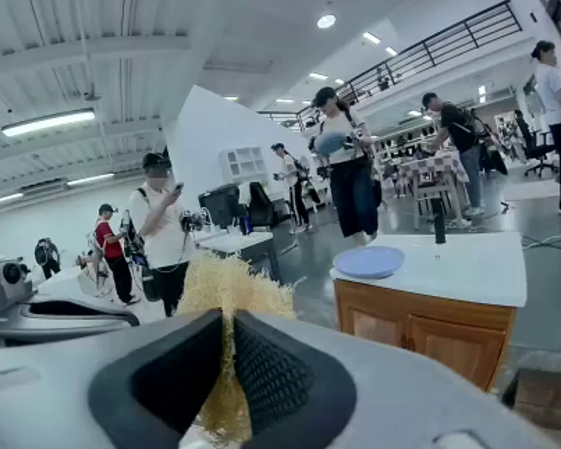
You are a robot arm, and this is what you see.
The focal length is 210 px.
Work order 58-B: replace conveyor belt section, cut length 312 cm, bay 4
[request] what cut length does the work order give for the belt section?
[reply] The cut length is 312 cm.
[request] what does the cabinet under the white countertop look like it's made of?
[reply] It looks like brown wood.
[request] At what distance from the camera does the sponge seen at (226, 292) appear? Measure in m. Answer in JSON.
[reply] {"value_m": 0.11}
[request] Okay, point (208, 141) versus point (77, 116): which one's closer to the camera? Answer in JSON.
[reply] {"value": "point (77, 116)"}
[request] Farther one, point (167, 66) or the plate seen at (368, 262)? Answer in JSON.
[reply] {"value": "point (167, 66)"}
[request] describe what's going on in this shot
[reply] A gripper holds a rough, fibrous yellowish sponge in a big white-walled room where several people in caps are standing around at work.
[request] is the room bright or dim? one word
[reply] Bright
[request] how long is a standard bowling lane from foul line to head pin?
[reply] It's 60 feet, about 18.3 m.
